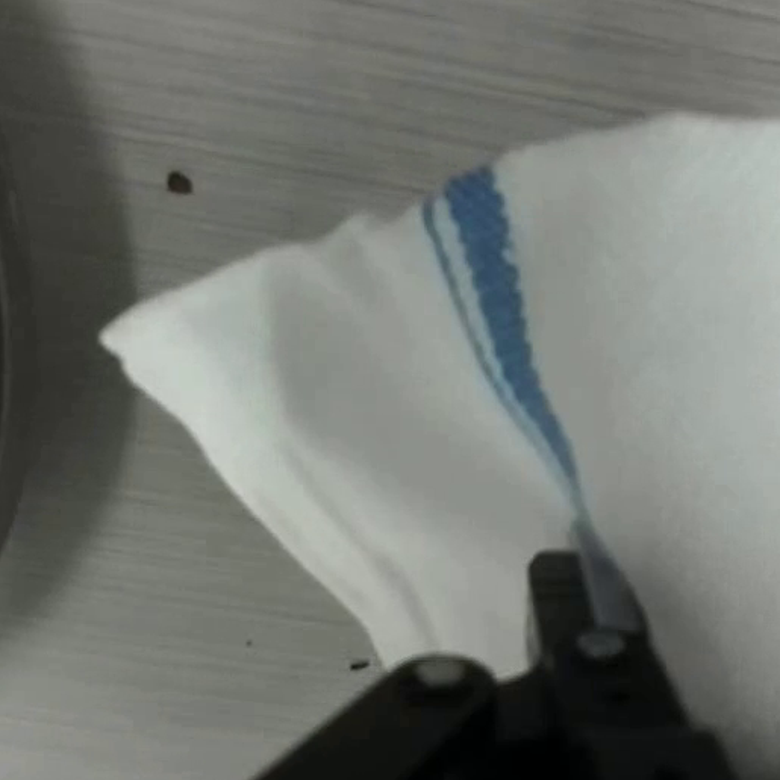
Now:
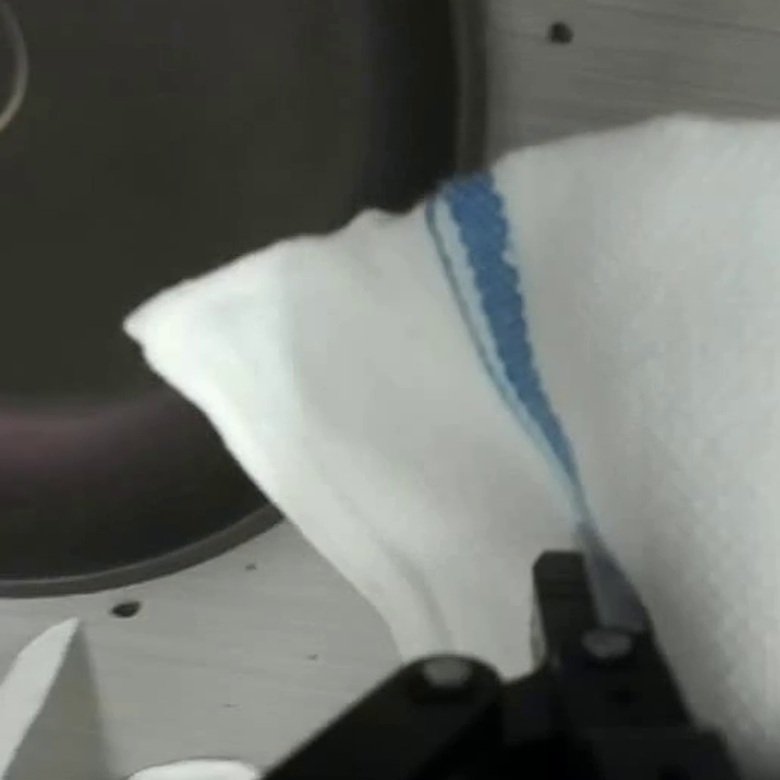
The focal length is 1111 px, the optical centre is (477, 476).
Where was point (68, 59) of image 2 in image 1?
out of view
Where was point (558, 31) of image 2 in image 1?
[176, 181]
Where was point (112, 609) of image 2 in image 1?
out of view
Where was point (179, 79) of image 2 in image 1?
out of view
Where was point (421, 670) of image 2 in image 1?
on the gripper
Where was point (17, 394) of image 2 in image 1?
out of view
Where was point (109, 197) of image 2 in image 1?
out of view
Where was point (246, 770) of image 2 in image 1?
out of view
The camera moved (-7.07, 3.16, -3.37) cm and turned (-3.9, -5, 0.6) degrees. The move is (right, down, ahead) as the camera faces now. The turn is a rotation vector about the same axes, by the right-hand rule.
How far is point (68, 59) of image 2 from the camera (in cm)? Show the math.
In image 1: out of view, so can't triangulate
Depth ≈ 30.9 cm
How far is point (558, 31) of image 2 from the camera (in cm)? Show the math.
In image 1: (176, 181)
Lens distortion: small
With the camera's turn undone = (176, 181) rotated by (3.9, 5, -0.6) degrees = (269, 108)
Parallax in x = 269 - 558 = -289 px
Pixels from centre = 269 - 477 = -208 px
Depth = (focal length * move right - pixels from centre * move ahead) / parallax = (1111 * (-7.07) - (-208) * (-3.37)) / (-289) = (-7854.77 - 700.96) / (-289) = -8555.73 / (-289) = 29.6 cm
